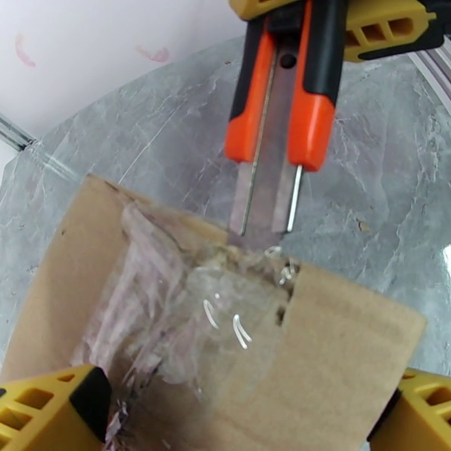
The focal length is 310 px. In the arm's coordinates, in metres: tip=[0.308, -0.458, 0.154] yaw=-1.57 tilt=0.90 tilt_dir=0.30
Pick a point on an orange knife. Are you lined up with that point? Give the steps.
Orange knife: at (277, 111)
Going straight down, the gripper lands at: (245, 385)
Offset right in the image ≈ 0.020 m
Offset up in the image ≈ 0.078 m
Image right, in the arm's axes = (cos(yaw), sin(yaw)) = (cos(-1.57), sin(-1.57)) = (0.001, -1.000)
Image up, in the arm's axes = (-sin(yaw), cos(yaw)) = (1.000, 0.001)
Move = offset right · image right + offset up · image up = 0.020 · (0.001, -1.000) + 0.078 · (1.000, 0.001) = (0.078, -0.020) m
Target = tip + move = (0.308, -0.458) + (0.078, -0.020) = (0.386, -0.478) m
Length of the move = √(0.078² + (-0.020)²) = 0.081 m
Lined up (within 0.02 m)? 0.081 ≥ 0.02, so no
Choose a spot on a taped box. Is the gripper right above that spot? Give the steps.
Taped box: at (245, 348)
Going straight down, the gripper lands at: (245, 385)
Offset right in the image ≈ 0.006 m
Offset up in the image ≈ 0.012 m
Image right, in the arm's axes = (cos(yaw), sin(yaw)) = (cos(-1.57), sin(-1.57)) = (0.001, -1.000)
Image up, in the arm's axes = (-sin(yaw), cos(yaw)) = (1.000, 0.001)
Move = offset right · image right + offset up · image up = 0.006 · (0.001, -1.000) + 0.012 · (1.000, 0.001) = (0.012, -0.006) m
Target = tip + move = (0.308, -0.458) + (0.012, -0.006) = (0.320, -0.464) m
Length of the move = √(0.012² + (-0.006)²) = 0.013 m
Lined up (within 0.02 m)? 0.013 < 0.02, so yes
